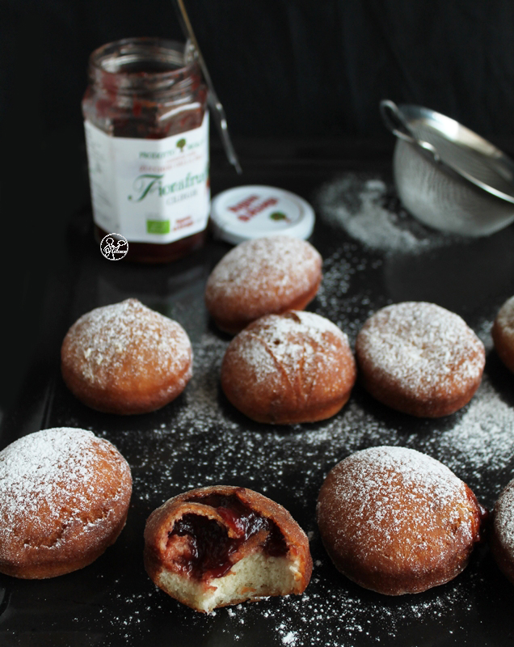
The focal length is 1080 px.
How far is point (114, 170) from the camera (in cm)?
57.5
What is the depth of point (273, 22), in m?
0.71
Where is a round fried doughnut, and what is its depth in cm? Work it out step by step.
Position in the image: (225, 548)
Edges: (145, 542), (310, 556)
Size in pixels = √((310 − 145)² + (556 − 542)²) = 166 px
Physical size ≈ 6.5 cm
Depth = focal length × physical size ÷ size in pixels = 1080 × 6.5 ÷ 166 = 42.3 cm
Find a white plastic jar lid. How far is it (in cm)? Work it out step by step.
Position in the image: (260, 213)
Edges: (211, 213), (313, 214)
Size in pixels = √((313 − 211)² + (214 − 213)²) = 102 px
Physical size ≈ 6.3 cm
Depth = focal length × physical size ÷ size in pixels = 1080 × 6.3 ÷ 102 = 66.7 cm
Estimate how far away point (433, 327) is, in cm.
52.3
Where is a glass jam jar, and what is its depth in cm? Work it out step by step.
Position in the image: (149, 146)
Edges: (139, 38), (158, 261)
Size in pixels = √((158 − 139)² + (261 − 38)²) = 224 px
Physical size ≈ 12.0 cm
Depth = focal length × physical size ÷ size in pixels = 1080 × 12.0 ÷ 224 = 57.9 cm
